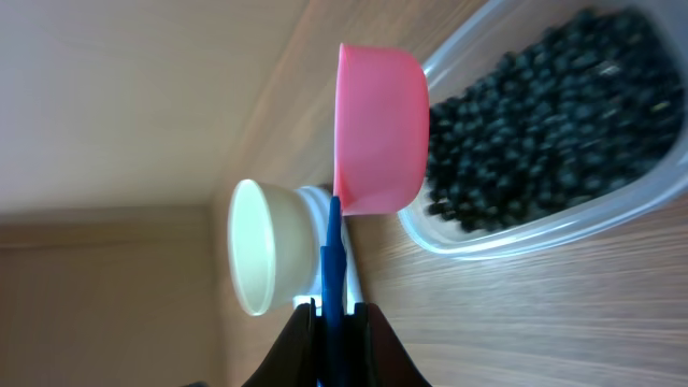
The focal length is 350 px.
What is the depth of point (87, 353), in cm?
90.3
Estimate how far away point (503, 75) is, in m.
0.206
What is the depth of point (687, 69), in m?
0.142
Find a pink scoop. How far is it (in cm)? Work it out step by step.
Location: (381, 106)
Edge pixels: (381, 48), (381, 213)
Span in the image = 213 − 48 = 165 px
Real span ≈ 6.4 cm
Depth = focal length × real span ÷ span in the image = 350 × 6.4 ÷ 165 = 13.6 cm
